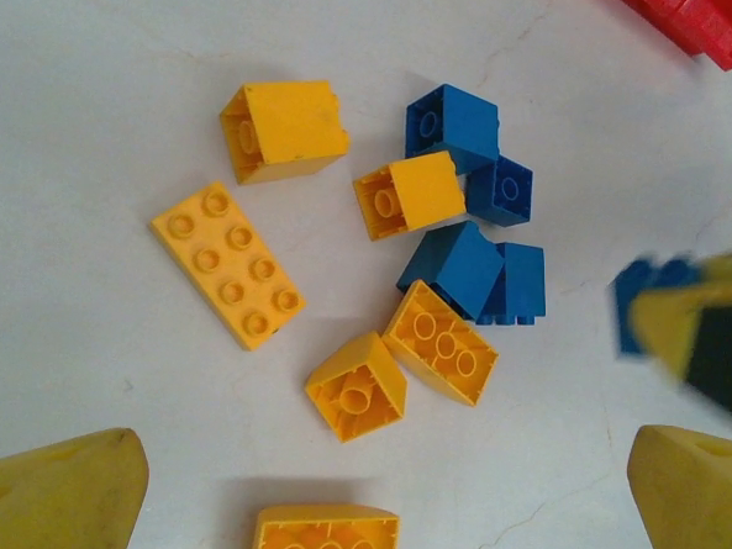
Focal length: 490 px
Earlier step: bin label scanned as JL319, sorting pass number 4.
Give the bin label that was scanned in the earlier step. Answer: JL319
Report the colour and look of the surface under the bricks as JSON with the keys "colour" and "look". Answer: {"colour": "pale grey-white", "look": "smooth with faint vein-like lines"}
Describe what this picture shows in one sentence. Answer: Yellow and blue toy building bricks lie scattered on a pale surface, with yellow gripper fingers at the lower corners and something red in the top right corner.
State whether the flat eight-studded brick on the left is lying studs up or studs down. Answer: It is lying with its studs facing up.
Compute the norm of the vector from the point at [668, 16] to the long yellow brick near [227, 264]. I need it in cm. Use a full sentence. Answer: The distance from the point at [668, 16] to the long yellow brick near [227, 264] is 42.2 cm.
